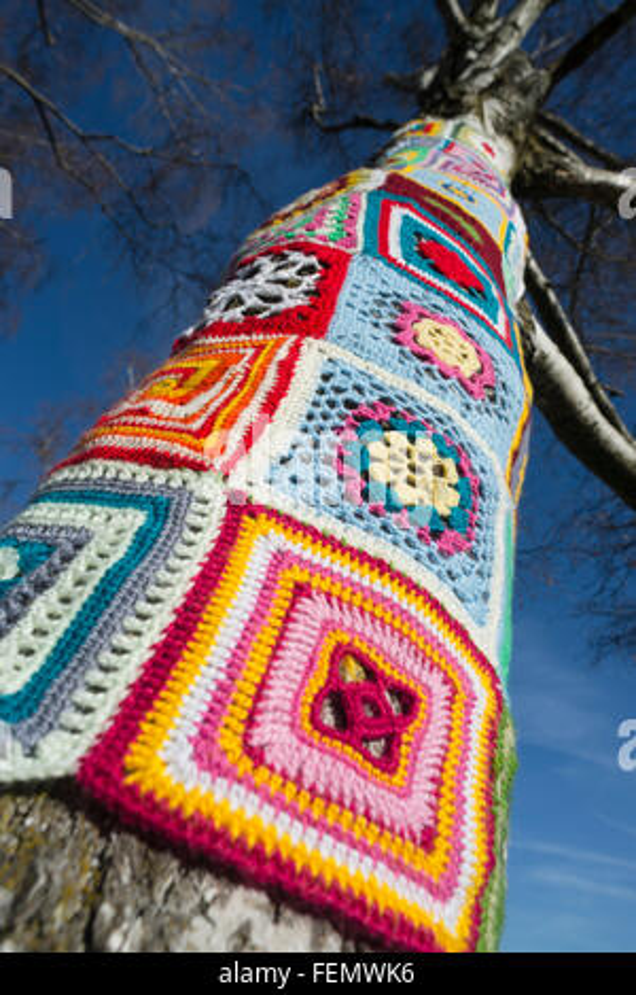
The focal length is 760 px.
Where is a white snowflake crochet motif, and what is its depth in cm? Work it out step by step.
Pixel: (266, 287)
Opposite edges: (206, 312), (321, 266)
Apparent size = √((321 − 206)² + (312 − 266)²) = 124 px
True size ≈ 11.3 cm
Distance = focal length × true size / apparent size = 760 × 11.3 / 124 = 69.3 cm
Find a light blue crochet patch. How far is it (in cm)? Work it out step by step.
Pixel: (333, 501)
Opposite edges: (306, 410), (499, 592)
Apparent size = √((499 − 306)² + (592 − 410)²) = 265 px
True size ≈ 18.3 cm
Distance = focal length × true size / apparent size = 760 × 18.3 / 265 = 52.5 cm
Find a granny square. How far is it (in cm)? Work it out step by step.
Pixel: (321, 737)
Opposite edges: (189, 601), (495, 919)
Apparent size = √((495 − 189)² + (919 − 601)²) = 441 px
True size ≈ 22.7 cm
Distance = focal length × true size / apparent size = 760 × 22.7 / 441 = 39.1 cm
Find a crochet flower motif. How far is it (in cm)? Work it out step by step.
Pixel: (410, 476)
Opposite edges: (348, 421), (473, 531)
Apparent size = √((473 − 348)² + (531 − 421)²) = 167 px
True size ≈ 11.9 cm
Distance = focal length × true size / apparent size = 760 × 11.9 / 167 = 54.2 cm
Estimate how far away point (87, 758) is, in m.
0.35
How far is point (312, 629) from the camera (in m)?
0.42
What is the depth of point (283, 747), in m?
0.37
